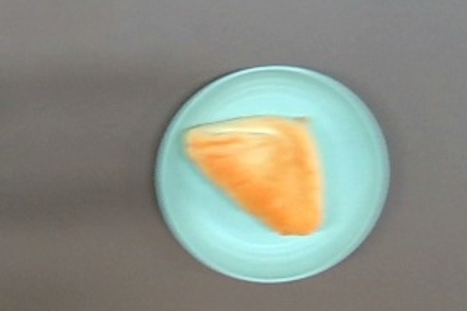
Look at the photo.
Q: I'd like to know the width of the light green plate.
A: 21 cm
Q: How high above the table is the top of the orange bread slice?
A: 5 cm
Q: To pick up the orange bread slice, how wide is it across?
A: 10 cm
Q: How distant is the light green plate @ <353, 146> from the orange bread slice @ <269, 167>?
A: 8 cm
